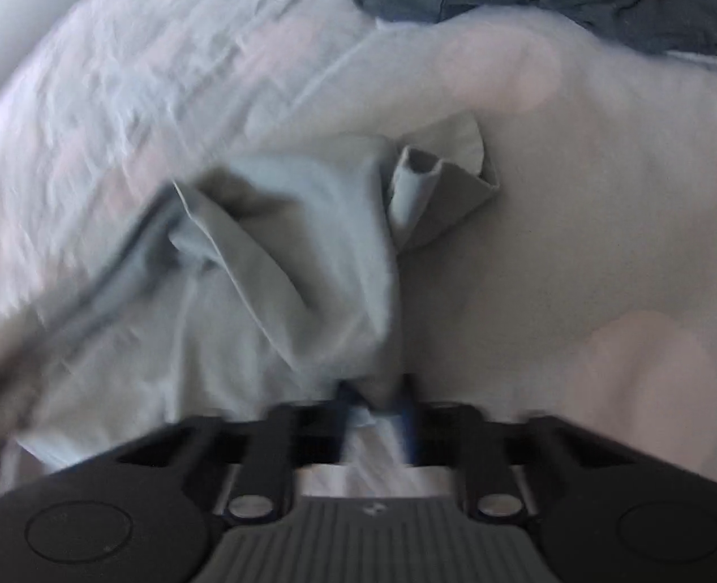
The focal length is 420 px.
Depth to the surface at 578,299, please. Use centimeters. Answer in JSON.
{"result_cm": 21.6}
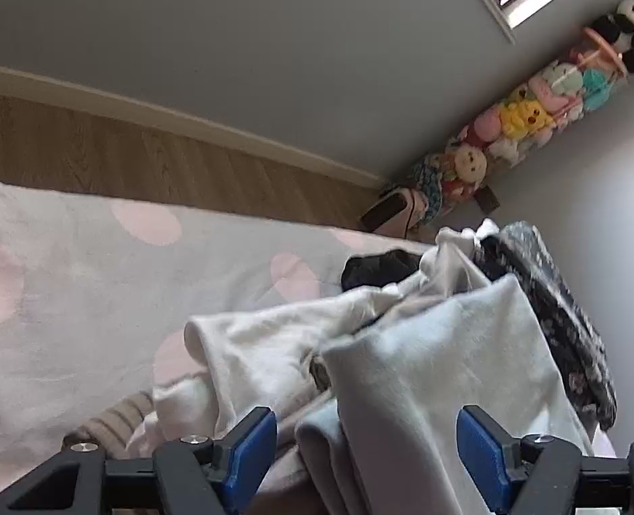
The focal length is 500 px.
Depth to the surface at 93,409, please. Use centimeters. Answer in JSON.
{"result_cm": 25.3}
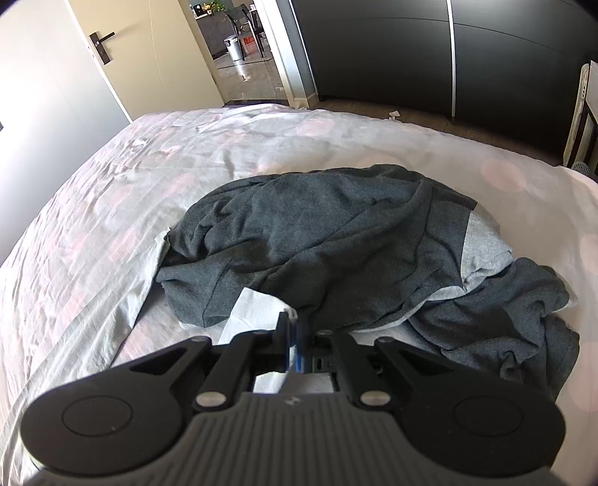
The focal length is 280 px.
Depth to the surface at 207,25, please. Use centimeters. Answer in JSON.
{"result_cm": 322.2}
